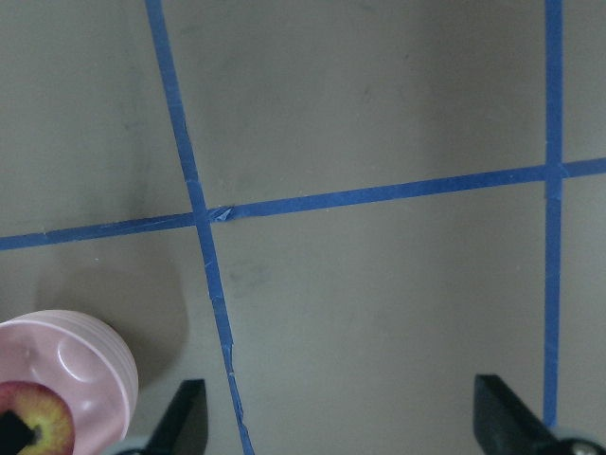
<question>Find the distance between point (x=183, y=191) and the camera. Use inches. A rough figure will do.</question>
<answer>I'd estimate 12 inches.</answer>
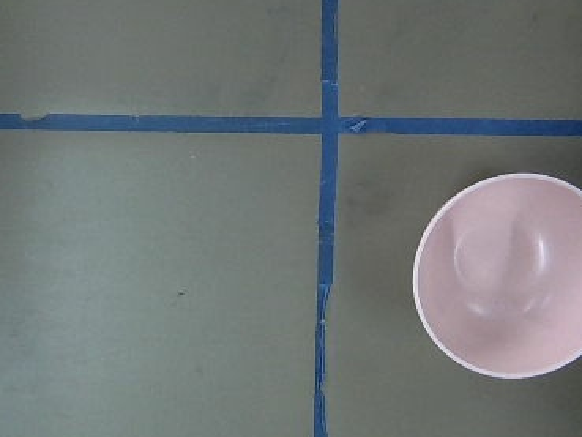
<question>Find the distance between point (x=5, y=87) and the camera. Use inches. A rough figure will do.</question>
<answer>I'd estimate 18 inches.</answer>
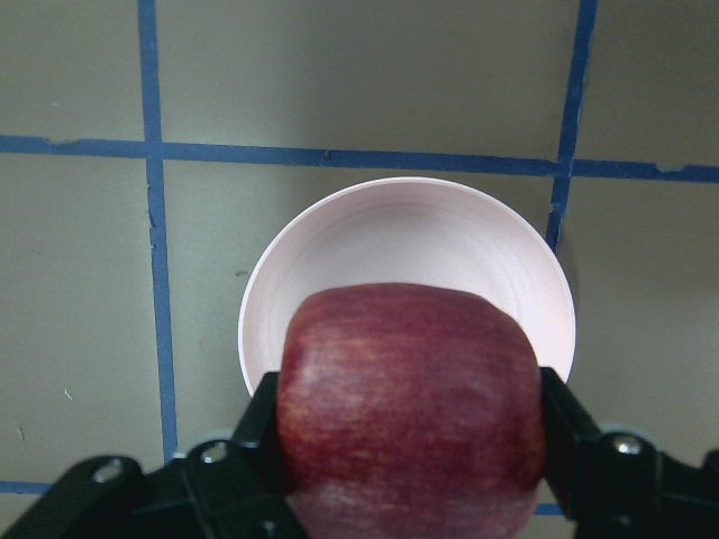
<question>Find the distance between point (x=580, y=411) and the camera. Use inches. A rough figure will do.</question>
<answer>I'd estimate 5 inches.</answer>
